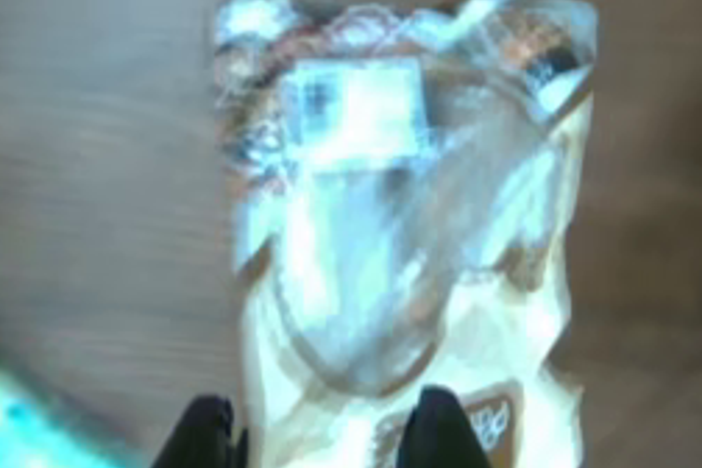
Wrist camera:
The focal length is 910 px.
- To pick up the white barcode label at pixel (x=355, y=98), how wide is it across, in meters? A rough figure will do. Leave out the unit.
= 0.05
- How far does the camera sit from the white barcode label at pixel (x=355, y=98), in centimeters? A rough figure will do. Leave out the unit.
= 36
